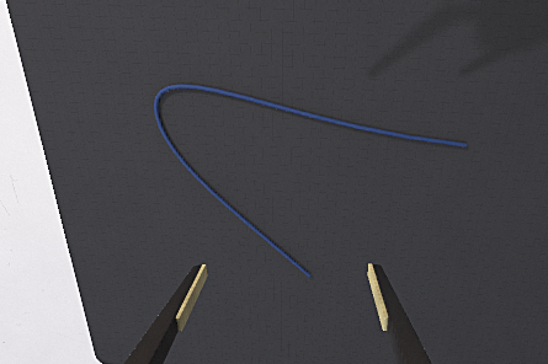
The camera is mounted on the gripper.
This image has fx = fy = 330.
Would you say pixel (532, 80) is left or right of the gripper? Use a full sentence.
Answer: Relative to the gripper, pixel (532, 80) is on the right.
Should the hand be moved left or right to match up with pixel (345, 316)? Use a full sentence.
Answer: Horizontally, pixel (345, 316) is offset from the gripper to the right.
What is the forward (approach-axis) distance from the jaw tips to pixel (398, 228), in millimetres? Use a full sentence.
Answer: The along-axis distance from the fingertips to pixel (398, 228) works out to 193 mm.
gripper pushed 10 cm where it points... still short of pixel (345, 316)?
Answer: Yes.
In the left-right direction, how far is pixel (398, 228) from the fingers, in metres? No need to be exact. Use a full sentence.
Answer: Measured left/right from the fingertips, pixel (398, 228) sits 0.10 m to the right.
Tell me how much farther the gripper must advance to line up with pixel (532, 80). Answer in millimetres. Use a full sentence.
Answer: Only counting the approach direction, pixel (532, 80) is forward of the fingertip plane by 193 mm.
